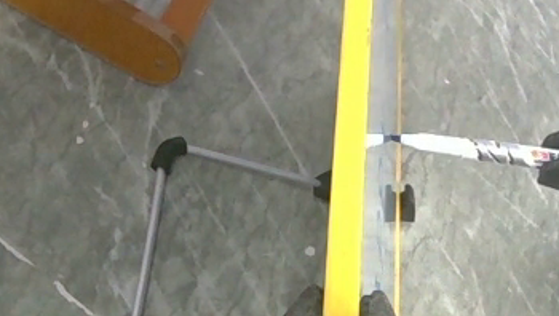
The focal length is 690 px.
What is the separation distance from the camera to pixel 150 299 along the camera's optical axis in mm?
356

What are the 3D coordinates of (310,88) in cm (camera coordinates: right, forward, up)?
(2.3, 47.9, 4.7)

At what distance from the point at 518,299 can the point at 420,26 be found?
240 millimetres

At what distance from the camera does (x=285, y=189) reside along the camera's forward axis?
42.8 centimetres

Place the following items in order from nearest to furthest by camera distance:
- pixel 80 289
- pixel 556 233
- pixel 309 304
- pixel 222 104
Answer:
1. pixel 309 304
2. pixel 80 289
3. pixel 222 104
4. pixel 556 233

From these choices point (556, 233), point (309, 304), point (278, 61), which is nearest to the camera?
point (309, 304)

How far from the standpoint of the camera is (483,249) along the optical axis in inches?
19.51

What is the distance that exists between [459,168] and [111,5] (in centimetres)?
27.9

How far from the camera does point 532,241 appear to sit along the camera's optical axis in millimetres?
527

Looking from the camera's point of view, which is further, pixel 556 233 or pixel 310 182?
pixel 556 233

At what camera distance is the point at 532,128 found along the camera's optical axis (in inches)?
23.53

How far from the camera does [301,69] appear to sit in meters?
0.484

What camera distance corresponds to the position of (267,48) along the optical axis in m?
0.477

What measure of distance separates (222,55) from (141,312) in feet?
0.589

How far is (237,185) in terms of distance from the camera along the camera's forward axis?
1.352 ft

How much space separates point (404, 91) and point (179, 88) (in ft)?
0.619

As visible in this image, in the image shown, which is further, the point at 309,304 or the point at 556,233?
the point at 556,233

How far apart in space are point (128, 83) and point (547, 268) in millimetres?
342

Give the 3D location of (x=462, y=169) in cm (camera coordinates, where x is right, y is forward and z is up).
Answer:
(14.2, 52.3, -0.9)

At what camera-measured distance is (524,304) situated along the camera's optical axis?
1.615 feet

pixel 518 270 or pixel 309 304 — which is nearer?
pixel 309 304

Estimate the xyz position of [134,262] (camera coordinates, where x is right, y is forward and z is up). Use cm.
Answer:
(-7.2, 36.1, -5.4)

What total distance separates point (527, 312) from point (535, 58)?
27.2 cm
